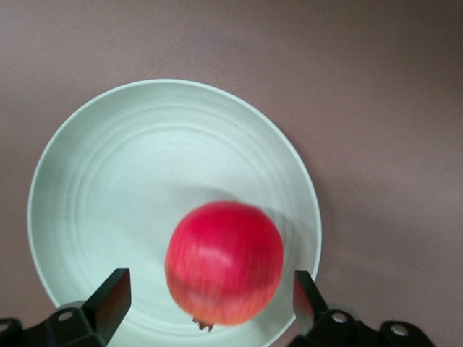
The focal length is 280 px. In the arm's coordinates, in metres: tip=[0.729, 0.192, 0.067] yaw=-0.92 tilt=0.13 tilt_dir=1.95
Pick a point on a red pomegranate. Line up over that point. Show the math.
Red pomegranate: at (225, 262)
Spot straight below the gripper: (214, 276)
Offset right in the picture ≈ 0.007 m
Offset up in the picture ≈ 0.011 m
Picture right, in the arm's axes = (cos(yaw), sin(yaw)) = (cos(-0.92), sin(-0.92)) = (0.606, -0.796)
Picture up, in the arm's axes = (-sin(yaw), cos(yaw)) = (0.796, 0.606)
Move = offset right × picture right + offset up × picture up = 0.007 × (0.606, -0.796) + 0.011 × (0.796, 0.606) = (0.013, 0.001) m
Goal = tip + move = (0.729, 0.192) + (0.013, 0.001) = (0.742, 0.193) m
Length of the move = √(0.013² + 0.001²) = 0.013 m
Already lined up (within 0.02 m)? 0.013 < 0.02, so yes
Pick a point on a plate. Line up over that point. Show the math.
Plate: at (145, 173)
Spot straight below the gripper: (214, 276)
Offset right in the picture ≈ -0.070 m
Offset up in the picture ≈ 0.056 m
Picture right, in the arm's axes = (cos(yaw), sin(yaw)) = (cos(-0.92), sin(-0.92)) = (0.606, -0.796)
Picture up, in the arm's axes = (-sin(yaw), cos(yaw)) = (0.796, 0.606)
Move = offset right × picture right + offset up × picture up = -0.070 × (0.606, -0.796) + 0.056 × (0.796, 0.606) = (0.002, 0.090) m
Goal = tip + move = (0.729, 0.192) + (0.002, 0.090) = (0.731, 0.282) m
Length of the move = √(0.002² + 0.090²) = 0.090 m
Already lined up (within 0.02 m)? 0.090 ≥ 0.02, so no
